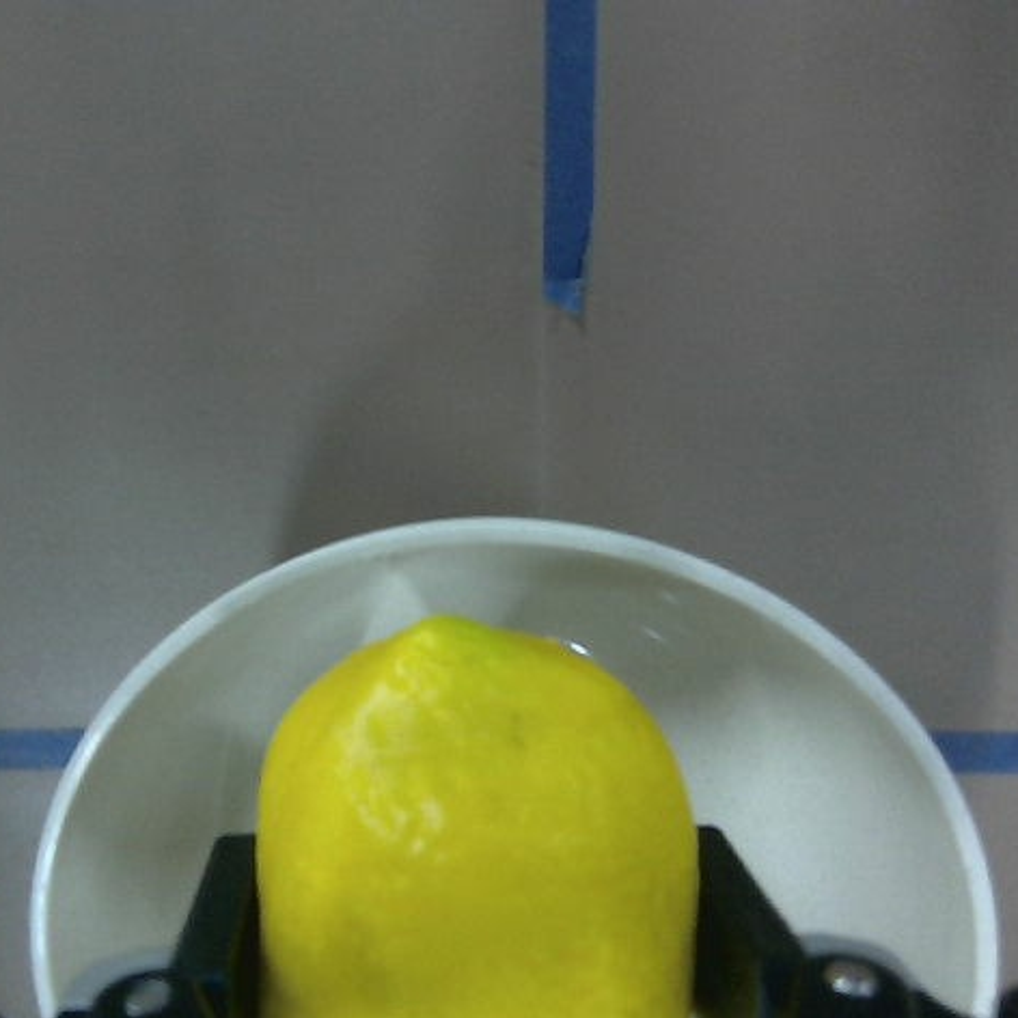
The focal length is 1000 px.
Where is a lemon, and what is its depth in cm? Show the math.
Pixel: (479, 835)
Edges: (259, 826), (693, 826)
Span in the image = 693 - 259 = 434 px
Actual span ≈ 6.2 cm
Distance = focal length · actual span / span in the image = 1000 · 6.2 / 434 = 14.3 cm
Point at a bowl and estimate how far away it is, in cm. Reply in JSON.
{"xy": [805, 755], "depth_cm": 19.4}
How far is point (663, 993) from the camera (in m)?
0.11
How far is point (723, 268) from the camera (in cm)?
20.0
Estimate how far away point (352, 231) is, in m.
0.21
